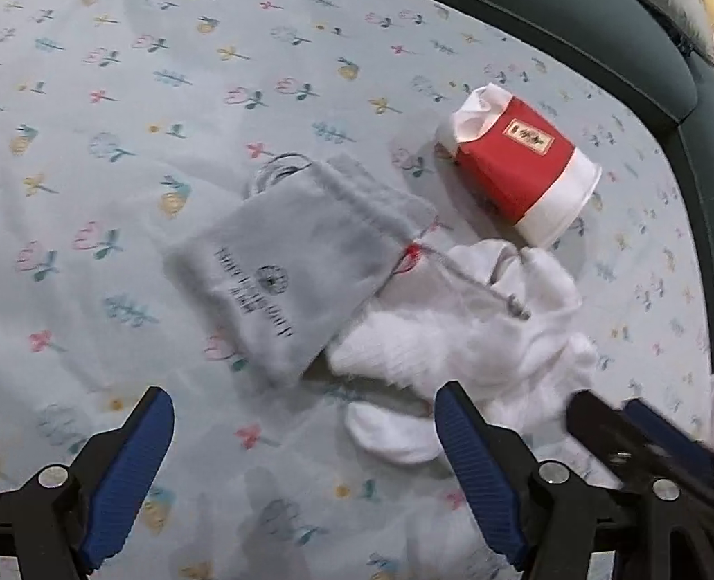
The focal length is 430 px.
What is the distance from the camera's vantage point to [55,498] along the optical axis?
59mm

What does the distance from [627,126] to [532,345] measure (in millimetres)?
317

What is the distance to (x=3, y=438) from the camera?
12.1 centimetres

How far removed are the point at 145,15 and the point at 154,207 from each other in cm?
15.4

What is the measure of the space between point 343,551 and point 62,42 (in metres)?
0.321

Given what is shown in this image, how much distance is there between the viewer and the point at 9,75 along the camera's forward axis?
168 millimetres

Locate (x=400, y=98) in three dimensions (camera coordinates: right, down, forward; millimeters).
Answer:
(29, -117, 243)

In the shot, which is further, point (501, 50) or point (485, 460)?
point (501, 50)

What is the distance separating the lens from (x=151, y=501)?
0.136 m

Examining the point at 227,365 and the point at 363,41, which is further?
the point at 363,41

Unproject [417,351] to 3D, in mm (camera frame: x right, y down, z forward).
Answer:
(24, 24, 166)

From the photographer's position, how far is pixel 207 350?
0.163 metres

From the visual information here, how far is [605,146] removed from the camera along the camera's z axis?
0.304 meters

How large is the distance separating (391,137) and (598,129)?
217 mm

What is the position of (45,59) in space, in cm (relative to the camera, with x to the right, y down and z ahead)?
(-18.6, -14.2, 17.9)

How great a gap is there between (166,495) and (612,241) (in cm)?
30.4

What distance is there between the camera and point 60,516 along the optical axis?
2.24 inches

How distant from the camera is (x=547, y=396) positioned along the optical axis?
0.173m

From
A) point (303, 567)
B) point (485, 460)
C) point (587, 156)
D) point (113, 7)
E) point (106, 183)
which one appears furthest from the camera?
point (587, 156)

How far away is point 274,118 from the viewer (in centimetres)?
21.0

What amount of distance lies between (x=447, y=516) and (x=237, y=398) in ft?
0.352

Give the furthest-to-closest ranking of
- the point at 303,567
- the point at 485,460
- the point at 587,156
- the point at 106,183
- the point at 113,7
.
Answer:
the point at 587,156 → the point at 113,7 → the point at 106,183 → the point at 303,567 → the point at 485,460

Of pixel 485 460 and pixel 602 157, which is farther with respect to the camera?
pixel 602 157
